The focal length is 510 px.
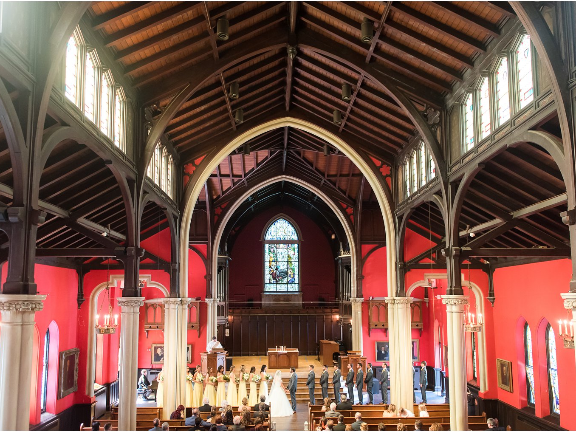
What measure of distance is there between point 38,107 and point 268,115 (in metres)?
12.1

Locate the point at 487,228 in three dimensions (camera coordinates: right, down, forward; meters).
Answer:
(5.87, 0.36, 14.74)

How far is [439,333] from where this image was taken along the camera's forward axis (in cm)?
2432

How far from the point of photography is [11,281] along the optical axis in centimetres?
727

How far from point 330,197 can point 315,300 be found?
9.76 m

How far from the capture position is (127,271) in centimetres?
1348

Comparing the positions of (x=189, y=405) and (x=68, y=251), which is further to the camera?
(x=189, y=405)

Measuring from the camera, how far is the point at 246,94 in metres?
16.8

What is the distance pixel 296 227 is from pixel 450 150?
2074 cm

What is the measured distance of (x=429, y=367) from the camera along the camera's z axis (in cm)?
2466

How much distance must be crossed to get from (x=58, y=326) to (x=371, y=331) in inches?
565

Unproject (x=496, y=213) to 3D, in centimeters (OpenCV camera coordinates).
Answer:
(563, -7, 1351)

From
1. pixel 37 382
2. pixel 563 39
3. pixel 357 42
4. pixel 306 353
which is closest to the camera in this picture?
pixel 563 39

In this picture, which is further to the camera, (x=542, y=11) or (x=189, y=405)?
(x=189, y=405)

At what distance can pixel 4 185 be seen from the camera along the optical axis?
893 cm

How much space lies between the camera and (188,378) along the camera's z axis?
1955 centimetres

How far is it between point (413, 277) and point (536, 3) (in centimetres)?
1732

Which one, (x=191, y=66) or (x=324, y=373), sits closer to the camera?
(x=191, y=66)

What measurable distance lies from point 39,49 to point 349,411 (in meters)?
12.0

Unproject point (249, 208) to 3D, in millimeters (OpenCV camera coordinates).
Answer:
(-2371, -442, 31031)

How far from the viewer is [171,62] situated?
1294 centimetres

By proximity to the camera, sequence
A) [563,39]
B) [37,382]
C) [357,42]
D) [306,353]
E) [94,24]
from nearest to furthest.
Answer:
[563,39]
[94,24]
[357,42]
[37,382]
[306,353]

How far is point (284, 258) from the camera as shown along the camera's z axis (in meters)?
33.6
